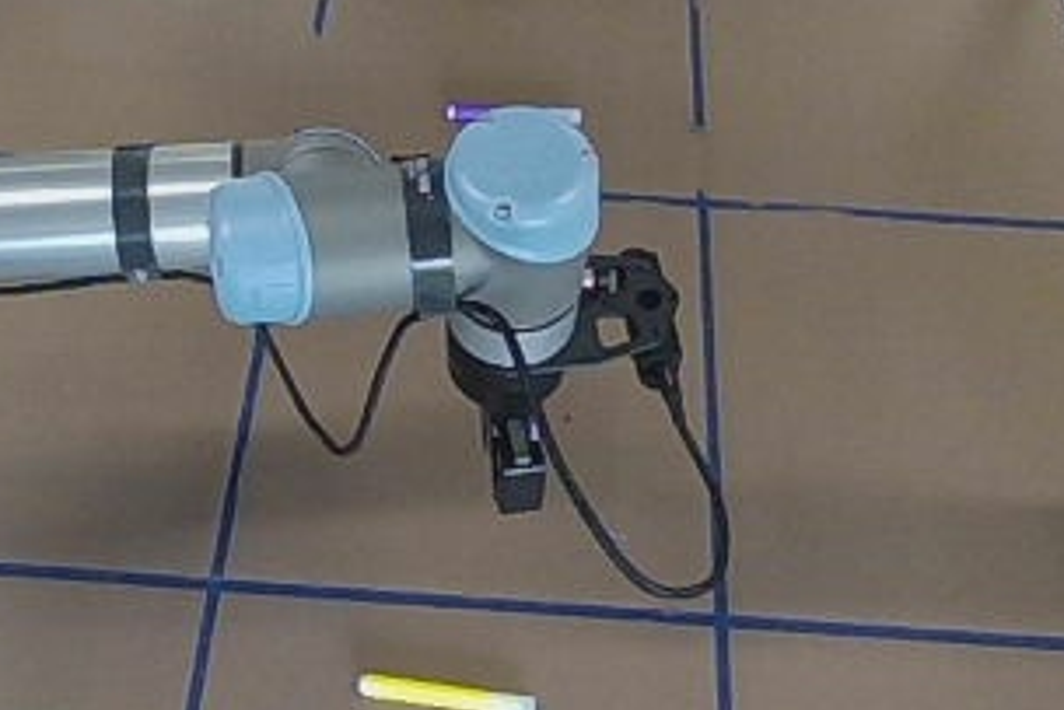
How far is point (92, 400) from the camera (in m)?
1.120
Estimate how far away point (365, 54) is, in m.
1.350
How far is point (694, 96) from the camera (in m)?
1.318
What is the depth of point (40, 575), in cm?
103.0
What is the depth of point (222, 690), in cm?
97.8
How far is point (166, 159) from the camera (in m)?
0.753
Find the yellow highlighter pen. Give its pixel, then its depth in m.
(393, 690), 0.970 m
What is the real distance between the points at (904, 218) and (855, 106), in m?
0.142
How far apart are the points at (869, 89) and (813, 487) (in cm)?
46.2
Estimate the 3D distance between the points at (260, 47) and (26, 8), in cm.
26.4
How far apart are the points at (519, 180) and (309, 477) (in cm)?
54.1
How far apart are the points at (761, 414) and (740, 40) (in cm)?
44.0
